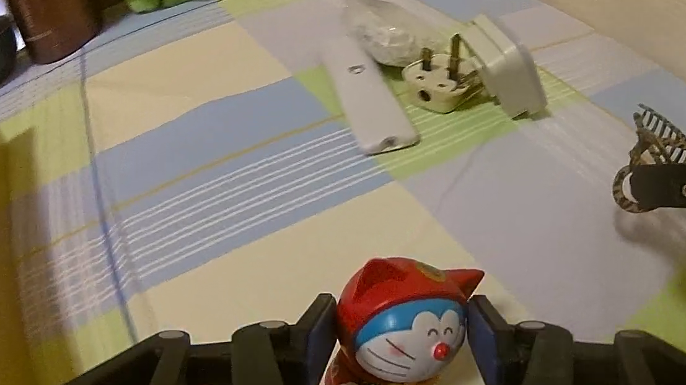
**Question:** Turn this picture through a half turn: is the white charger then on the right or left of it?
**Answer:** Left.

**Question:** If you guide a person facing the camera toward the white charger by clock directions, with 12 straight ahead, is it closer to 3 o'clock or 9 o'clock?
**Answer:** 9 o'clock.

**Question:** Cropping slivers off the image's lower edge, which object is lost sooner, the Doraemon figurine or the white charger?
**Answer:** The Doraemon figurine.

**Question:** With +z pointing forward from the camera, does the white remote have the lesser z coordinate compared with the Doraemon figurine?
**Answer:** No.

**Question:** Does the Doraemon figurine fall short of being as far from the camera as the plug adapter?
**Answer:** Yes.

